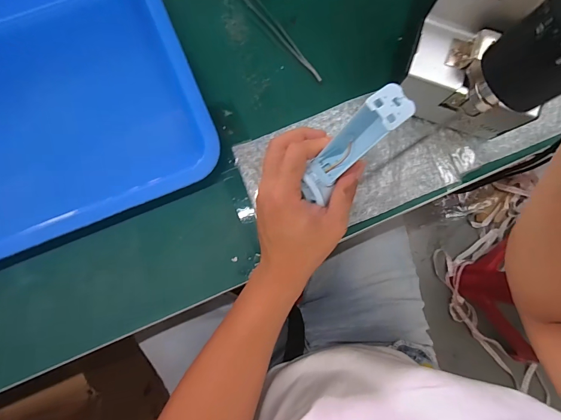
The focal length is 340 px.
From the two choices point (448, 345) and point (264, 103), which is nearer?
point (264, 103)

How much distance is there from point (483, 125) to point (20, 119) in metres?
0.560

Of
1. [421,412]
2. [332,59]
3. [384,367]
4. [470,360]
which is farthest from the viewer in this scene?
[470,360]

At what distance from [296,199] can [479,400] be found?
230 millimetres

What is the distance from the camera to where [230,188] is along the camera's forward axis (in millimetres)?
367

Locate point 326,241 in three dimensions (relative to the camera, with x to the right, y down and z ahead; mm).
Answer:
(41, 28, 300)

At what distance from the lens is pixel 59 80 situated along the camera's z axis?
0.496 m

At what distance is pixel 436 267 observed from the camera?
1.083 m

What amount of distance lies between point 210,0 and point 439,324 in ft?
3.569

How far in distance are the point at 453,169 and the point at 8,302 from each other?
1.566ft

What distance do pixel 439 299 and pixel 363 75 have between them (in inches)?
36.62

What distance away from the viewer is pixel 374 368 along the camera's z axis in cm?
34.8

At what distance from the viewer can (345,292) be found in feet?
1.714

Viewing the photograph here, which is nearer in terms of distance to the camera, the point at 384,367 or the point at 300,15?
the point at 384,367

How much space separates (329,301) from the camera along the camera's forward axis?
524 mm

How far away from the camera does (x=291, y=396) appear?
36.9 cm

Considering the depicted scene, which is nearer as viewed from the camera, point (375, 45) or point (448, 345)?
point (375, 45)

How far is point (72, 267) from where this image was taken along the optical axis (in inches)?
14.40

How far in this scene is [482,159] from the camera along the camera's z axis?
364mm

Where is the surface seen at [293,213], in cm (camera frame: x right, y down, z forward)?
(1.2, 0.3, 28.2)

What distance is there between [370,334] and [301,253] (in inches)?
10.29

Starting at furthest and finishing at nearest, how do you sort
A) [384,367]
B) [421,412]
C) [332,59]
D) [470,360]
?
[470,360]
[332,59]
[384,367]
[421,412]

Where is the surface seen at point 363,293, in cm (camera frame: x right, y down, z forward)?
(12.8, 12.8, 51.6)
